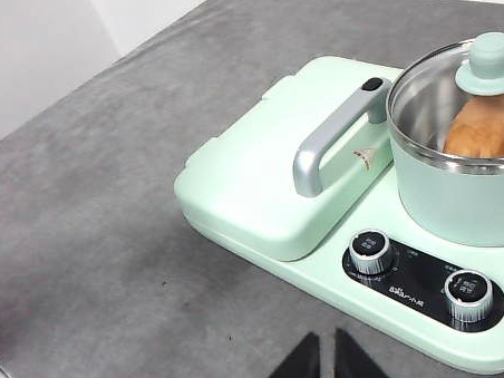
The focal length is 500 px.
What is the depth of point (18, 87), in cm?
134.7
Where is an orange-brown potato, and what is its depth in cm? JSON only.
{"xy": [485, 126], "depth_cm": 37.0}
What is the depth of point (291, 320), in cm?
45.5
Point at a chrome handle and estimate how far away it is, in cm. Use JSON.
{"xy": [330, 138], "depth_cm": 42.1}
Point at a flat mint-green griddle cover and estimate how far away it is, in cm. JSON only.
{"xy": [277, 175], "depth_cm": 45.9}
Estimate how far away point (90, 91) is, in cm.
84.5
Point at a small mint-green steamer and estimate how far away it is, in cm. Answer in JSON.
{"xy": [493, 191], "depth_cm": 35.2}
